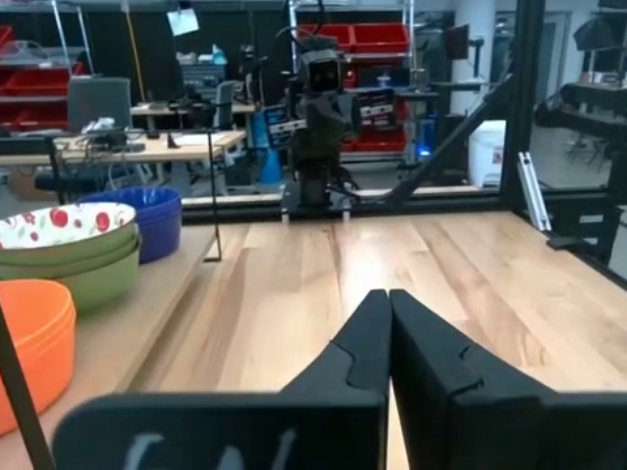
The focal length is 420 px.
1. Which of the two, the surface at (128, 43) or the surface at (510, 432), is further from the camera? Reply in plain English.
Given the surface at (128, 43) and the surface at (510, 432), the farther one from the lens is the surface at (128, 43).
2. What's the distance from my viewpoint to the surface at (542, 376)? No need to be exact. Reply in plain English.
The surface at (542, 376) lies at roughly 35 cm from the camera.
3. What's the depth to the surface at (280, 144)? No need to be exact. Reply in plain English.
From the lens, the surface at (280, 144) is about 58 cm away.
4. Say the depth of the surface at (72, 375). No need to be exact. Reply in plain English.
The photo places the surface at (72, 375) at a depth of 33 cm.
5. How far off is the surface at (481, 26) from whoever took this picture? No need to be exact. Reply in plain English.
In camera coordinates, the surface at (481, 26) has a depth of 342 cm.
6. What is the Euclidean distance between the surface at (542, 376) and the surface at (510, 432)? No need to be exact. Reply in plain English.
The 3D distance between the surface at (542, 376) and the surface at (510, 432) comes to 37 cm.
7. Along the viewing direction, how far away is the surface at (469, 217)? No need to be exact. Reply in plain English.
The surface at (469, 217) is at a depth of 75 cm.
